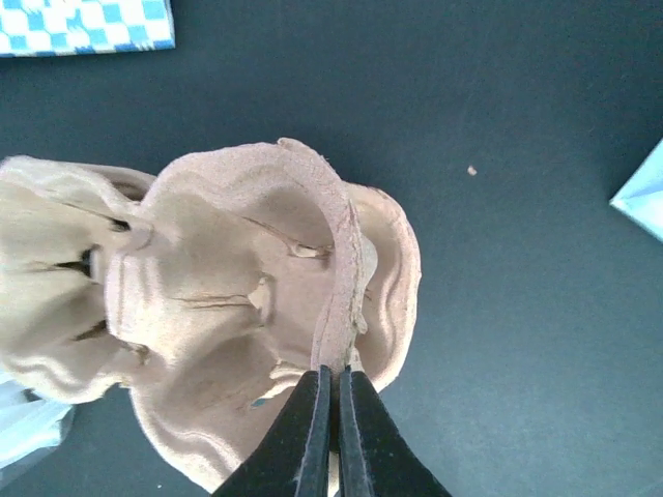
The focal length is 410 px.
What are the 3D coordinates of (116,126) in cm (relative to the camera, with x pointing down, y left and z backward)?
(-7.7, 13.3, -24.8)

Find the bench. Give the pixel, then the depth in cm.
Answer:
(496, 104), 22.9 cm

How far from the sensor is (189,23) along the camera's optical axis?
0.240m

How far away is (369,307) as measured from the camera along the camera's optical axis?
19.3 cm

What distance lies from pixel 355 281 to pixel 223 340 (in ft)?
0.289

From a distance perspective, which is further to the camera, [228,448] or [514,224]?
[514,224]

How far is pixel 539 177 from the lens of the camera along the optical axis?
0.755 ft

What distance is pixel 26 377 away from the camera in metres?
0.152

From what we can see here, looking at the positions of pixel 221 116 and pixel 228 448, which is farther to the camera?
pixel 221 116

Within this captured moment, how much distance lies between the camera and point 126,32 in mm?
231

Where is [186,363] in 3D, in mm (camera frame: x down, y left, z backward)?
(42, 54, -151)

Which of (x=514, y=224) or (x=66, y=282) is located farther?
(x=514, y=224)

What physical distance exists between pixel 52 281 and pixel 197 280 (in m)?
0.073

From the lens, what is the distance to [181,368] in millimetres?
149

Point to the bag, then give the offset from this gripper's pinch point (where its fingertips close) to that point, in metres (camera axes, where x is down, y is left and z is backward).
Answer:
(643, 197), offset (-0.062, -0.165, -0.118)

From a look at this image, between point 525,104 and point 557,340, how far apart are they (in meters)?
0.137

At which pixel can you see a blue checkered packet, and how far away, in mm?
[82,27], 231 mm

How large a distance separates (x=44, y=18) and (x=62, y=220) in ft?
0.480

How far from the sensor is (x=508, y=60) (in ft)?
0.746

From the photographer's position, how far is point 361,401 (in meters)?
0.073
